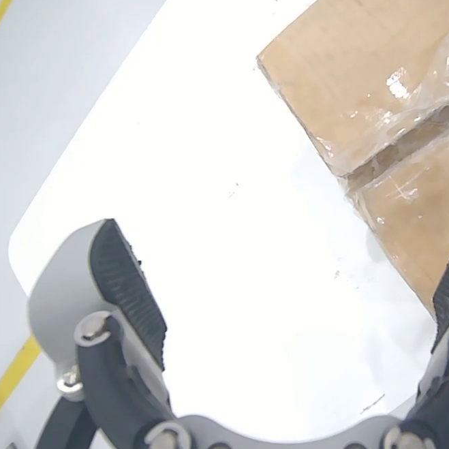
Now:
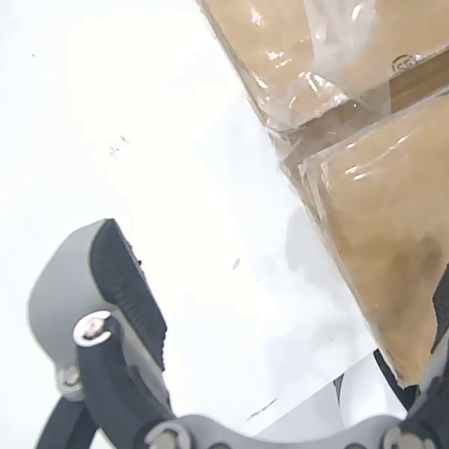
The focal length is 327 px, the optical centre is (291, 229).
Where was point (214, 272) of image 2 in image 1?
[314, 284]
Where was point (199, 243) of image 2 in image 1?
[298, 260]
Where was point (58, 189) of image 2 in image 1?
[187, 229]
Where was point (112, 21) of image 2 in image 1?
[211, 95]
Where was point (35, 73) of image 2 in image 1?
[161, 144]
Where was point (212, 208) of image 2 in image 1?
[306, 230]
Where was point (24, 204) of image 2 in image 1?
[163, 244]
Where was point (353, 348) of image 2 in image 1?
out of view
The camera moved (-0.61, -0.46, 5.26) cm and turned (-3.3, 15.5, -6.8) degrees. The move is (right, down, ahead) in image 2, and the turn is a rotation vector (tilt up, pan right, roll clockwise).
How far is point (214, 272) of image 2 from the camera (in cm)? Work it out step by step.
Same point in image 1: (314, 284)
Lens distortion: small
Corrected for the turn = (314, 284) rotated by (3.3, -15.5, 6.8) degrees = (219, 263)
Shift in y = 263 - 272 = -9 px, too small to triangulate
Depth ≈ 32.5 cm
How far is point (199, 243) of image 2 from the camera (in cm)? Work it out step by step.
Same point in image 1: (298, 260)
Lens distortion: small
Corrected for the turn = (298, 260) rotated by (3.3, -15.5, 6.8) degrees = (205, 237)
Shift in x = 205 - 199 = 6 px, too small to triangulate
Depth ≈ 32.5 cm
